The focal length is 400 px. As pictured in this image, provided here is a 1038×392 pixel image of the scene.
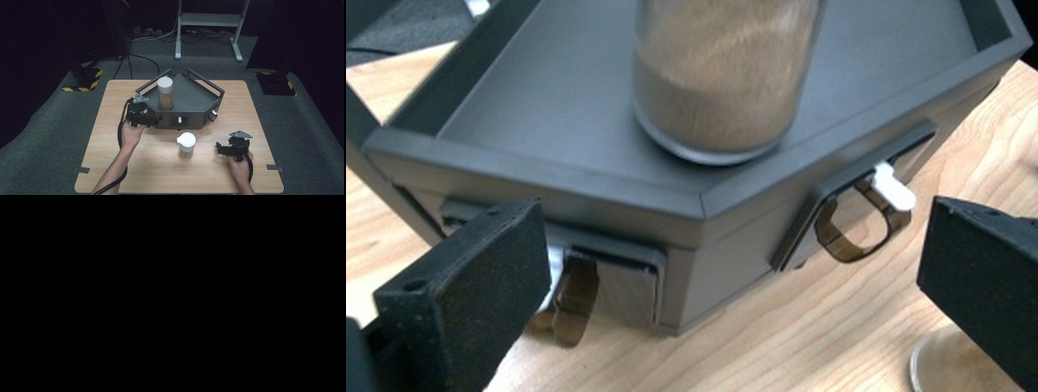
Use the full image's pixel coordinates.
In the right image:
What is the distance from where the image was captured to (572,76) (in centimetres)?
19.6

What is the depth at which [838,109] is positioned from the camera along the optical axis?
193 millimetres

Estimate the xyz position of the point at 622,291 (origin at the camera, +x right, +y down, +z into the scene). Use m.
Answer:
(-0.027, 0.037, 0.156)

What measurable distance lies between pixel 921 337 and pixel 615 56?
0.245 metres

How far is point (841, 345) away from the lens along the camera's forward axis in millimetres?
241

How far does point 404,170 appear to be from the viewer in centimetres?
13.2

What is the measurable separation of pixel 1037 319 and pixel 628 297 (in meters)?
0.126

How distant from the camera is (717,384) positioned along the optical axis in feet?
0.728

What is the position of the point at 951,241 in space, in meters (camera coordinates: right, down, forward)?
(0.057, 0.010, 0.087)

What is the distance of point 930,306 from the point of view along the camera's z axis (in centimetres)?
26.3

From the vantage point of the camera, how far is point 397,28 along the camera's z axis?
137.1 cm

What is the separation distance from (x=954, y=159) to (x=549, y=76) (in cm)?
33.2

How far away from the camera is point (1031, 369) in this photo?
71 mm

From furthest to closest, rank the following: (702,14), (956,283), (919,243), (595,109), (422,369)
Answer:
1. (919,243)
2. (595,109)
3. (702,14)
4. (956,283)
5. (422,369)

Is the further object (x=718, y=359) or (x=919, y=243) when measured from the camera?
(x=919, y=243)

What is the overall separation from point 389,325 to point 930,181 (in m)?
0.359

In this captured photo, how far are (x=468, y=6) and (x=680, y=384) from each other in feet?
5.433

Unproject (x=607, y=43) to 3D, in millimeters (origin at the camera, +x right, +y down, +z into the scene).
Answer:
(-45, -82, 213)

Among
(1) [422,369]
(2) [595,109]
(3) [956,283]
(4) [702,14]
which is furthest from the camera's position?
(2) [595,109]

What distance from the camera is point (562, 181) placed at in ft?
0.397

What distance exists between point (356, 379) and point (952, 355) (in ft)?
0.796

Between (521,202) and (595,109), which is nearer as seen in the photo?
(521,202)

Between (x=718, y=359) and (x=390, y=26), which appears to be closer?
(x=718, y=359)
